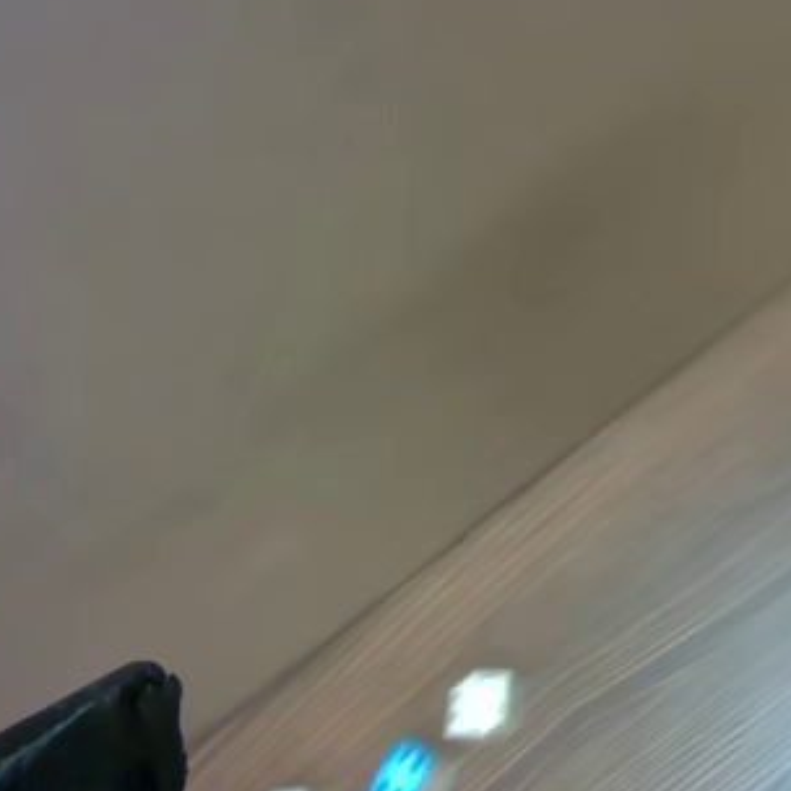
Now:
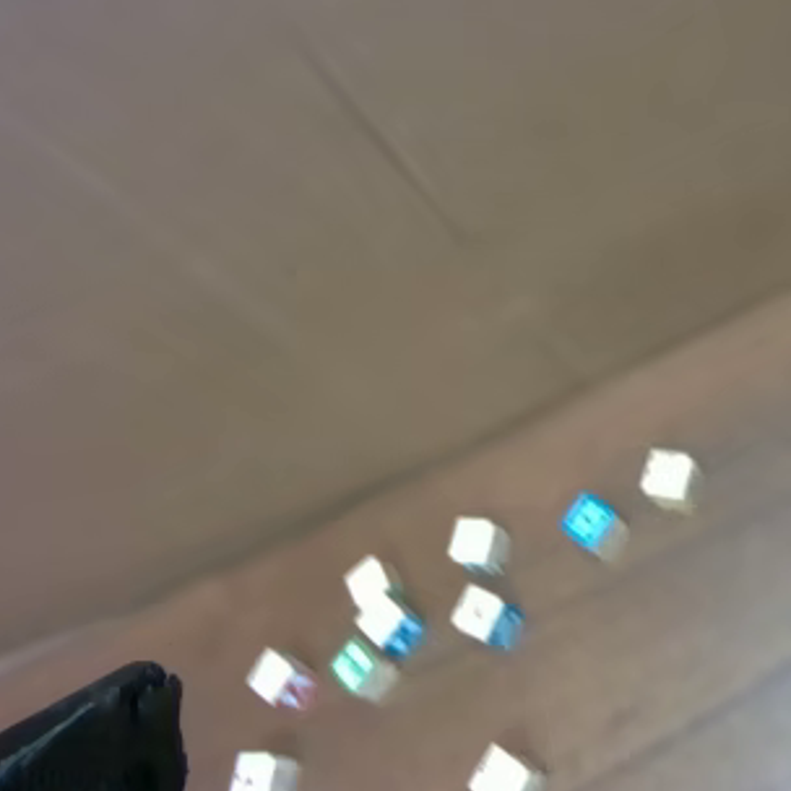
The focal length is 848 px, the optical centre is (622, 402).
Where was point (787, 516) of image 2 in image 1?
[628, 714]
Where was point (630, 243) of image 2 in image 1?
[392, 455]
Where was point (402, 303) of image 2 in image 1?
[137, 583]
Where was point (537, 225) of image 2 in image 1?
[275, 467]
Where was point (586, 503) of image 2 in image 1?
[407, 751]
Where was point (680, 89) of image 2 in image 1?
[397, 301]
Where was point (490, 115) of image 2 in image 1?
[176, 380]
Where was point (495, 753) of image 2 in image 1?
out of view
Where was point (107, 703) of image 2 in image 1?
on the gripper
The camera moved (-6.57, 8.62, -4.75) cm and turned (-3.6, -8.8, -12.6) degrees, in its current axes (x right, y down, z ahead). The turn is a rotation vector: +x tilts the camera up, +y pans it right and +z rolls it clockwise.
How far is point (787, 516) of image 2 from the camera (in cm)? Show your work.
Match in image 1: (628, 714)
Lens distortion: small
Without the rotation = (628, 714) rotated by (3.6, 8.8, 12.6) degrees = (695, 665)
Shift in y = 665 − 516 = 149 px
Pixels from centre = 665 − 402 = 263 px
Depth = (focal length × move down − pixels from centre × move ahead) ÷ shift = (848 × 8.62 − 263 × (-4.75)) ÷ 149 = (7309.76 − (-1249.25)) ÷ 149 = 8559.01 ÷ 149 = 57.4 cm
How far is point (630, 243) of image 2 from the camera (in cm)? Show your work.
Match in image 1: (392, 455)
Lens distortion: small
Without the rotation = (392, 455) rotated by (3.6, 8.8, 12.6) degrees = (526, 365)
Shift in y = 365 − 243 = 122 px
Pixels from centre = 365 − 402 = -37 px
Depth = (focal length × move down − pixels from centre × move ahead) ÷ shift = (848 × 8.62 − (-37) × (-4.75)) ÷ 122 = (7309.76 − 175.75) ÷ 122 = 7134.01 ÷ 122 = 58.5 cm
